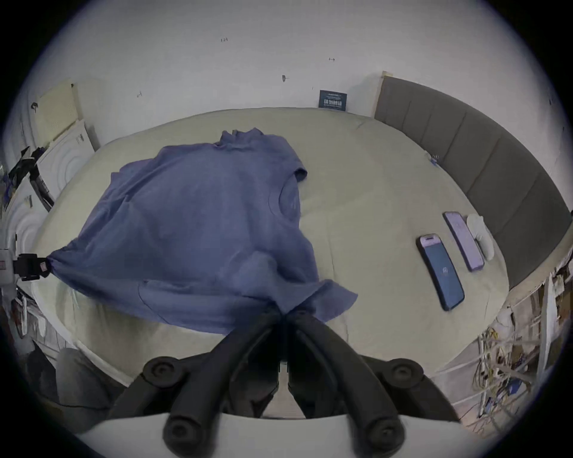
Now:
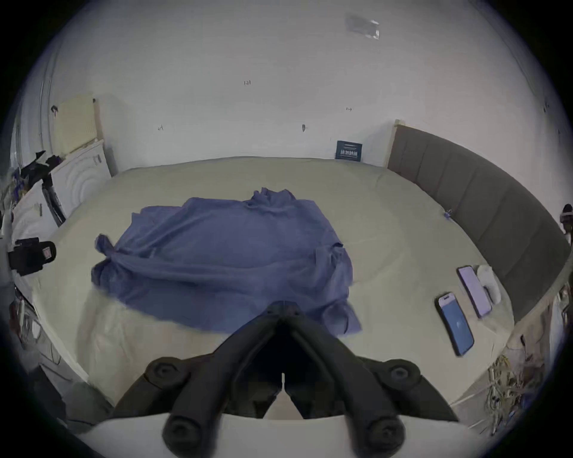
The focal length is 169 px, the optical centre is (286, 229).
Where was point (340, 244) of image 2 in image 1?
[304, 171]
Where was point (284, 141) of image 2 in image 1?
[263, 92]
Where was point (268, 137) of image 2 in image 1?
[247, 89]
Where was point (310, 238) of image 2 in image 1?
[274, 168]
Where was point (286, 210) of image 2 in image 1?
[253, 144]
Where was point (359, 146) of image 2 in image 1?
[344, 96]
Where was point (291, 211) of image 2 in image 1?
[257, 145]
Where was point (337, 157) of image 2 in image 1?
[321, 107]
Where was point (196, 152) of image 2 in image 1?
[174, 112]
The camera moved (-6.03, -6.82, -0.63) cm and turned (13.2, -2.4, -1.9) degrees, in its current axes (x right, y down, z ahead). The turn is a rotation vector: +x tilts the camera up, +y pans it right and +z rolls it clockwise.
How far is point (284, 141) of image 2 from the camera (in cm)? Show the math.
In image 1: (263, 92)
Lens distortion: too large to triangulate
Depth ≈ 95.1 cm
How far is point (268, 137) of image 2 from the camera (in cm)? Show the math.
In image 1: (247, 89)
Lens distortion: too large to triangulate
Depth ≈ 93.2 cm
